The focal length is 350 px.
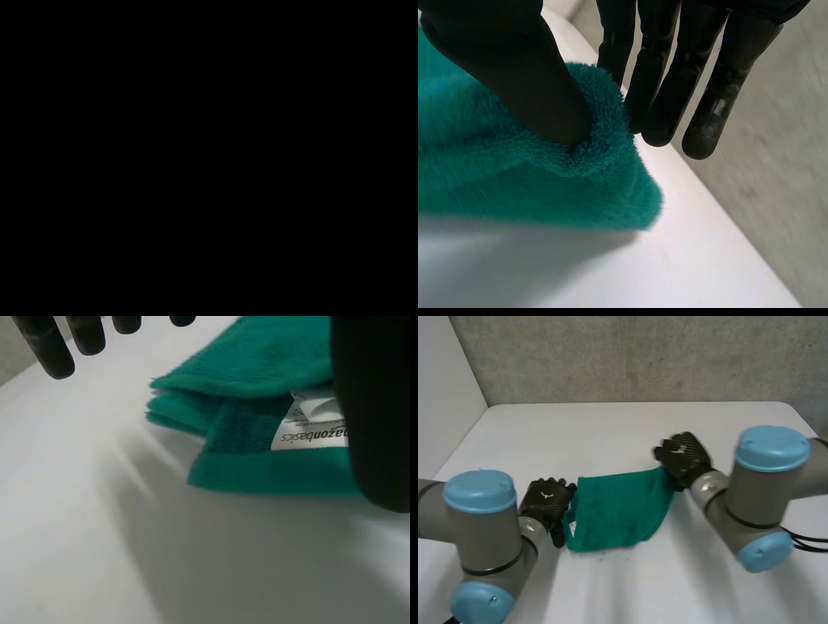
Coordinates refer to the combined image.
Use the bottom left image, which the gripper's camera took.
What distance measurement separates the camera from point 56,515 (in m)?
0.23

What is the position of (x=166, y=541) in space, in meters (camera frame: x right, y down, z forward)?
(-0.020, 0.036, 0.173)

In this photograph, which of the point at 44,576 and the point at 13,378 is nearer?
the point at 44,576

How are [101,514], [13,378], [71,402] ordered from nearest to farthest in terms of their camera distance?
[101,514], [71,402], [13,378]

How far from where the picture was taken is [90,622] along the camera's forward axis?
15.8 centimetres

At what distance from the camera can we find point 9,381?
24.01 inches

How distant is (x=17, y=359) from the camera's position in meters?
0.61

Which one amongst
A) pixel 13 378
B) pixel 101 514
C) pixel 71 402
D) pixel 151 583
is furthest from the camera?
pixel 13 378

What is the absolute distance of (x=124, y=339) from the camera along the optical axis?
45.9cm

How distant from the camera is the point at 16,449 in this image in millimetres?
346

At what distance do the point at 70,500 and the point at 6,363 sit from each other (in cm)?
50.8

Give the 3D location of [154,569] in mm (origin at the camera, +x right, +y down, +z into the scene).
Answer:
(-24, 47, 164)

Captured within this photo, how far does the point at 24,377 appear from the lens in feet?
1.88

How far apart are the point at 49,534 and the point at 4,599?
0.137ft

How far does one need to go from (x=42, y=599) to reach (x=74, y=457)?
12.3 cm

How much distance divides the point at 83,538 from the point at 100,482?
0.05 m

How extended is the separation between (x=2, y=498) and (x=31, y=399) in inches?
8.27

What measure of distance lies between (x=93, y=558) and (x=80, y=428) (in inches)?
6.29

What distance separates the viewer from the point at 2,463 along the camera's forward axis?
1.108 ft

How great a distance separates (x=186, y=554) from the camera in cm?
16.4

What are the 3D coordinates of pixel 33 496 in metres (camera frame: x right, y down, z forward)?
(-0.129, 0.020, 0.257)

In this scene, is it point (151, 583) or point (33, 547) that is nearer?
point (151, 583)

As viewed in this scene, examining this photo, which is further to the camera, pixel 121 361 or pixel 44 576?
pixel 121 361
